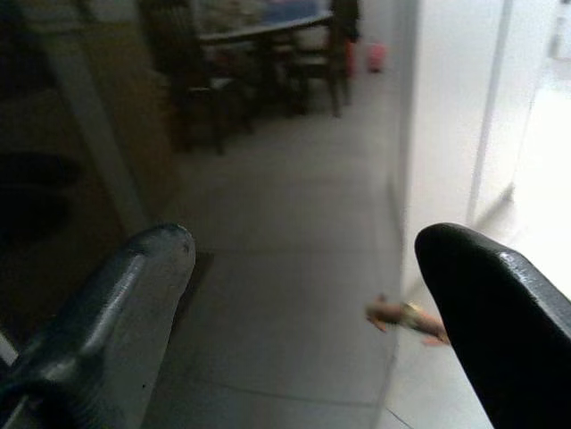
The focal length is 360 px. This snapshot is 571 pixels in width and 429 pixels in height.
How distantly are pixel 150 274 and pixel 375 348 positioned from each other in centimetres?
94.6

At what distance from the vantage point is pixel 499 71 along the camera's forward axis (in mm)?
885

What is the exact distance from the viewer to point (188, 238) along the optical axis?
0.328 feet

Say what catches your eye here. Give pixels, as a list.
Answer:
- brown scrap (406,317)

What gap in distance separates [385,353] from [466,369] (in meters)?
0.92

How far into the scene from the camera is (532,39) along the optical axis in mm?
948

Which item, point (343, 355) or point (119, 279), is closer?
point (119, 279)

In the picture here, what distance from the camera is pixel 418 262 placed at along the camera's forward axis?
0.333 feet

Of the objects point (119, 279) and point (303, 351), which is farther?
point (303, 351)

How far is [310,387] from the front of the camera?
0.86 m

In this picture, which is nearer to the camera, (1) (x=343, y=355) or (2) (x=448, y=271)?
(2) (x=448, y=271)

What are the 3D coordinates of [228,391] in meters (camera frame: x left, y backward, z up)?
(0.135, -0.849, -0.424)

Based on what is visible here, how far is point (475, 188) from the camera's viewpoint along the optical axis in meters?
1.00

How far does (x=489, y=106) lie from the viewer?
2.984 ft

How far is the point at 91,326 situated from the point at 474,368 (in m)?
0.07

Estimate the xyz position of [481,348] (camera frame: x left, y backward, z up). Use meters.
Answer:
(-0.040, -0.074, -0.028)

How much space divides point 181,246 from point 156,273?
0.02m

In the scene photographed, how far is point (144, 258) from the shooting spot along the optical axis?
7.4 cm
